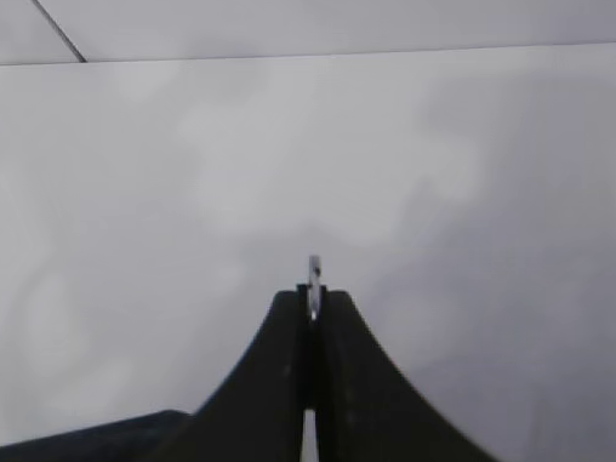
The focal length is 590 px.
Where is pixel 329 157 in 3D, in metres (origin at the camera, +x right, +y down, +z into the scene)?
(0.011, -0.037, 0.294)

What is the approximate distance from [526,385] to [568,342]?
21 millimetres

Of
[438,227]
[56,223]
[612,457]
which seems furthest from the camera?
[56,223]

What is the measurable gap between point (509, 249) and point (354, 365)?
162 millimetres

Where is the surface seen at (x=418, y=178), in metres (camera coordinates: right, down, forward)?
(0.050, -0.024, 0.267)

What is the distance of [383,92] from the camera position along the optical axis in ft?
1.005

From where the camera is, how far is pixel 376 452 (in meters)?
0.068

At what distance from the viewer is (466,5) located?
11.41 inches

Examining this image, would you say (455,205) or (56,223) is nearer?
(455,205)

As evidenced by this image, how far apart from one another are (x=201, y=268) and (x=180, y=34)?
0.179m

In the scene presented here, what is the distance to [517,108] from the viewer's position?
271 mm

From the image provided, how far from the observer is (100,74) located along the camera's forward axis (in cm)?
40.7

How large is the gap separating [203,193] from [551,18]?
0.191 meters

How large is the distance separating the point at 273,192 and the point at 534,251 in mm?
125

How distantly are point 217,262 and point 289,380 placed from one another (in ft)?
0.652

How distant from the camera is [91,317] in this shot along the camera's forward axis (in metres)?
0.285

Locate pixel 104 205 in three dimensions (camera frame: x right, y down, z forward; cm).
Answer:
(-11.0, -1.4, 32.6)

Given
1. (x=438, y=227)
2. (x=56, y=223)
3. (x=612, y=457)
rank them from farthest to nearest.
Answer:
(x=56, y=223) → (x=438, y=227) → (x=612, y=457)

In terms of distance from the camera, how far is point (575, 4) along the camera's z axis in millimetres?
270

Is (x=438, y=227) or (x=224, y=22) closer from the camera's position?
(x=438, y=227)

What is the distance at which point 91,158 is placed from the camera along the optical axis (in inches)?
13.97

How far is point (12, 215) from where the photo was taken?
348mm

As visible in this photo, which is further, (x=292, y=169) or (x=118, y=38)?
(x=118, y=38)
